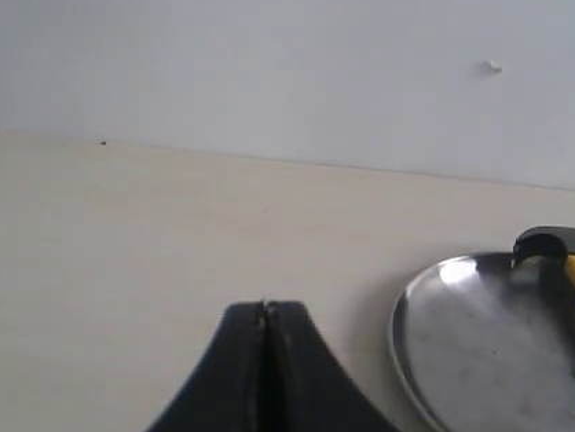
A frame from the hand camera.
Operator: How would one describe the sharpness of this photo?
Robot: Soft and somewhat blurry.
Operator: How far is the spot at (570, 354) from where the picture was taken?
Robot: It's roughly 49.8 cm from the lens.
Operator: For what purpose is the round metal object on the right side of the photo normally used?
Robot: It is normally used for holding or serving food.
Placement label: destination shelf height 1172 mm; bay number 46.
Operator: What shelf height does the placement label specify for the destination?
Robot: The label specifies a destination shelf height of 1172 mm.
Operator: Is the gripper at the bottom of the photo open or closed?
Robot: It appears closed.
Operator: Figure out whether the spot at (194, 399) or the plate seen at (494, 383) is nearer the camera.
Robot: It looks like the spot at (194, 399) is nearer.
Operator: If I drew a straight line from the plate seen at (494, 383) to the spot at (194, 399), how long would it be?
Robot: approx 41.8 cm
